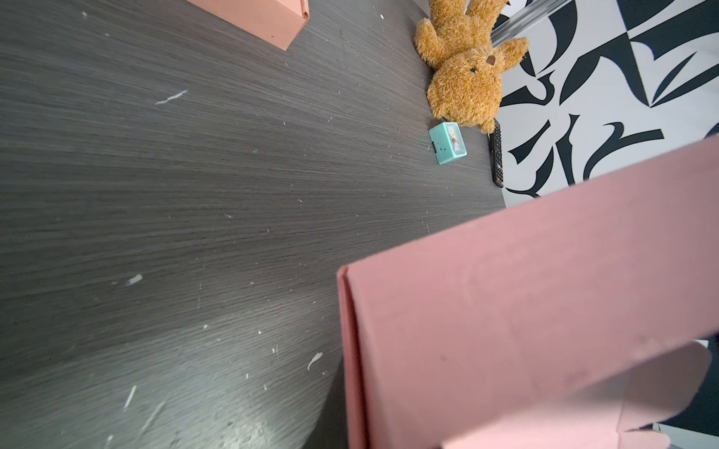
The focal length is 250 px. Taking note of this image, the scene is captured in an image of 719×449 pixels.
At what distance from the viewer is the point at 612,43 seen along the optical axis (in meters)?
0.550

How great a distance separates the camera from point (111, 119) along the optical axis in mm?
152

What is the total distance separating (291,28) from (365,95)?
0.120 metres

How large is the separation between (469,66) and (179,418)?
0.529 m

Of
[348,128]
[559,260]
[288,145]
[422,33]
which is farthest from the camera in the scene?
[422,33]

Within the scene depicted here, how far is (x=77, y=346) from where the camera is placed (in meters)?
0.126

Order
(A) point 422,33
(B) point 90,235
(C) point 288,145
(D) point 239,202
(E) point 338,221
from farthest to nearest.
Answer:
1. (A) point 422,33
2. (E) point 338,221
3. (C) point 288,145
4. (D) point 239,202
5. (B) point 90,235

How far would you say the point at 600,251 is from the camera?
0.198 feet

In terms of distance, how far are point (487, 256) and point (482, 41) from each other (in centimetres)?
54.2

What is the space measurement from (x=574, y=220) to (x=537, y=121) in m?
0.732

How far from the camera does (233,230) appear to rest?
0.186m

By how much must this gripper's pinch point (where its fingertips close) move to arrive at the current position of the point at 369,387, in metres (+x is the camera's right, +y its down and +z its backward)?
(0.001, -0.015, 0.038)

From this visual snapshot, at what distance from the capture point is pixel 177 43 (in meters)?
0.187

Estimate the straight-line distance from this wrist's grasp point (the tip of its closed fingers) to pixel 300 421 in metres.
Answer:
0.145

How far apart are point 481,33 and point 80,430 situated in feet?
2.126

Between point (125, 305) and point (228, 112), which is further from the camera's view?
point (228, 112)

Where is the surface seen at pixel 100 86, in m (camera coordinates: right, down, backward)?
(-0.163, -0.072, -0.152)

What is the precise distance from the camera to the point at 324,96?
0.280 metres

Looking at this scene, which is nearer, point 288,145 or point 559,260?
point 559,260

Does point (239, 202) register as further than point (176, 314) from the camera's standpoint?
Yes

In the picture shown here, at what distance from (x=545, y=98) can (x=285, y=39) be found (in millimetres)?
667

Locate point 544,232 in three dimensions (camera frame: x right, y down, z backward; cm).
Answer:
(4.6, 0.4, -6.6)

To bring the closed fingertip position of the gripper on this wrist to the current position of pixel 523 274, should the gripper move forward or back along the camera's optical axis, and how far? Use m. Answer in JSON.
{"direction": "back", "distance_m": 0.032}

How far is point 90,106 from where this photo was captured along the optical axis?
5.78 inches

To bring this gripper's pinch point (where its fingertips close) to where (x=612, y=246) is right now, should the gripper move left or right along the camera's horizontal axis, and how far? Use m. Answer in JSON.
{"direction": "right", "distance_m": 0.059}

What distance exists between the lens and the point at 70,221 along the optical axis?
0.133 metres

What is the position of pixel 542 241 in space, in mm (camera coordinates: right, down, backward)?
(44, 7, -65)
